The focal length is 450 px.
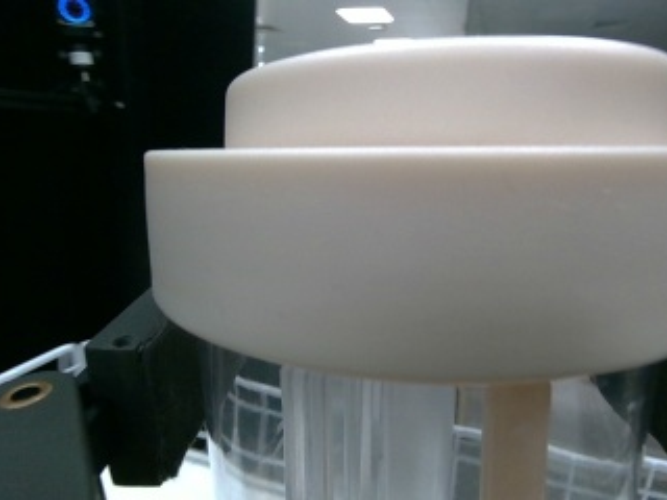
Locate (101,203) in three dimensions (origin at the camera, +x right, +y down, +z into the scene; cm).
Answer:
(-63.1, -12.8, 129.1)

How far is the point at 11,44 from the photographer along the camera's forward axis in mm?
1078

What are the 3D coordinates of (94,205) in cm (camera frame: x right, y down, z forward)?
(-64.9, -12.3, 129.5)

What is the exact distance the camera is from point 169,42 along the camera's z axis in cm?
128.3

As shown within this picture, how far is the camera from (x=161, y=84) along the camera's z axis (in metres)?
1.311

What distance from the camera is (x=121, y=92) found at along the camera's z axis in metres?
1.254

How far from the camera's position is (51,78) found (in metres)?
1.157

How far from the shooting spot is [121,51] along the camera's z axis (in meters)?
1.236

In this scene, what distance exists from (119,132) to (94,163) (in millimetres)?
114

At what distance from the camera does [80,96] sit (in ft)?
3.950

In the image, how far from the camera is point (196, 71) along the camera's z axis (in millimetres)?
1294

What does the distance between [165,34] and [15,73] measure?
375 mm
